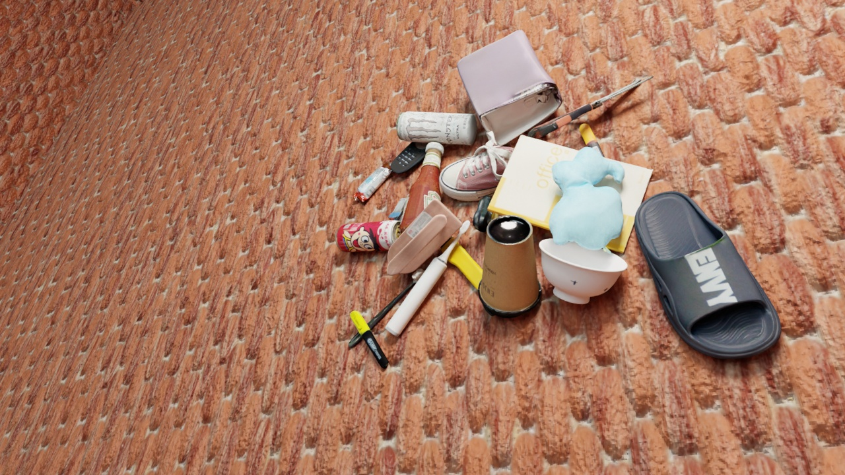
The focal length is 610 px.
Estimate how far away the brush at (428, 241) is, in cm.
99.0
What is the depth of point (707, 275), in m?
0.709
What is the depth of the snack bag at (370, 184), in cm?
121.6
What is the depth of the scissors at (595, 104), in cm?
99.3
